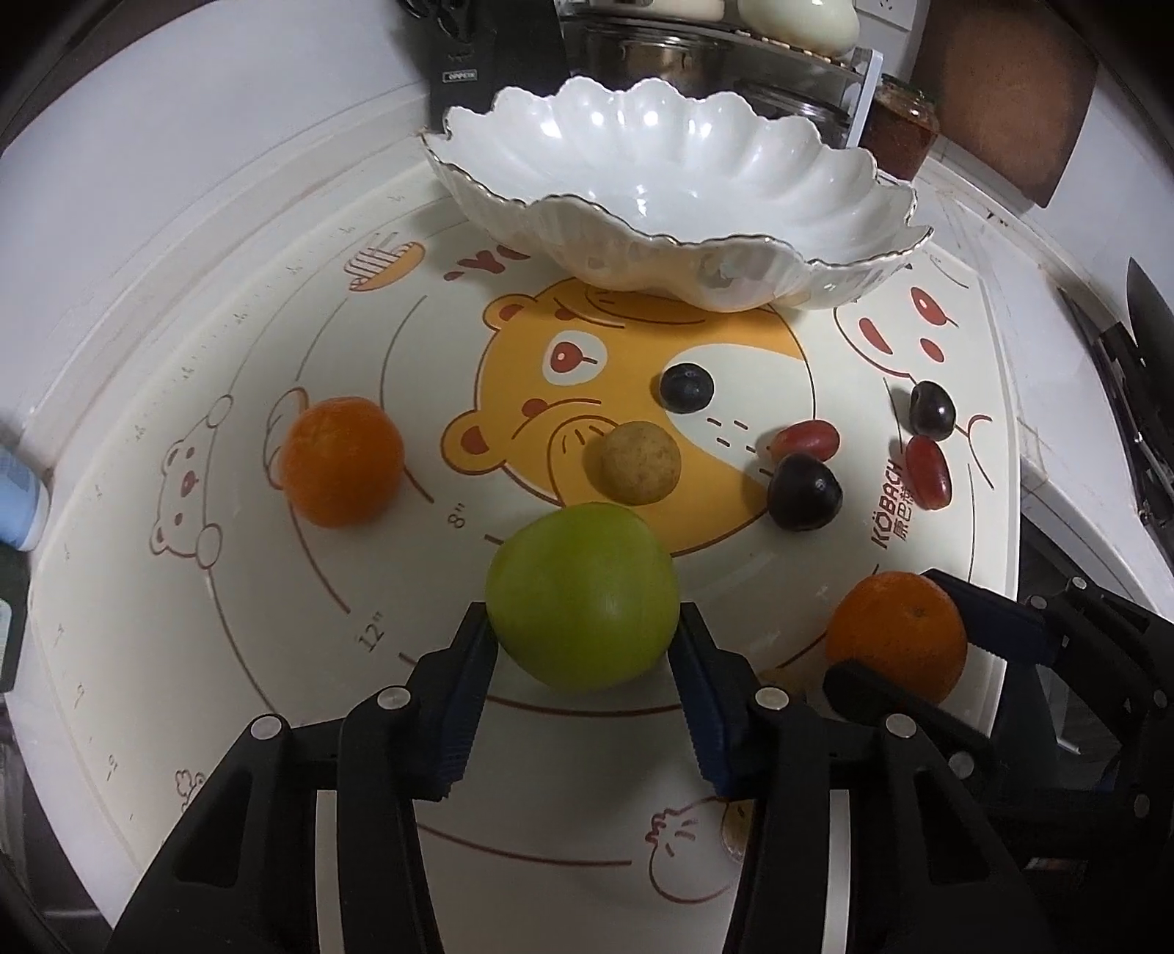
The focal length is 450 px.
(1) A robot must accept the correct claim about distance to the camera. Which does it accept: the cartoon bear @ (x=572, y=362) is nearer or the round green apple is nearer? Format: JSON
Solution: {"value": "the round green apple is nearer"}
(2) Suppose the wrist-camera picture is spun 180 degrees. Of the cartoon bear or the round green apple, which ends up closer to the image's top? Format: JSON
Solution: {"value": "the round green apple"}
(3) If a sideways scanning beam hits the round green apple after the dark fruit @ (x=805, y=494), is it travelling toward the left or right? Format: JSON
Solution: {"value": "left"}
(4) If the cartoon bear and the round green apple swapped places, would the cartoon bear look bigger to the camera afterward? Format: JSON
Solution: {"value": "yes"}
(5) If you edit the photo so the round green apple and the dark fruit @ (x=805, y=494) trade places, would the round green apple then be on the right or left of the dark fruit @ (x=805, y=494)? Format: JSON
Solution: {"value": "right"}
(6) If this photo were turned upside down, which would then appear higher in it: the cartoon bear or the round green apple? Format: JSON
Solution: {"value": "the round green apple"}
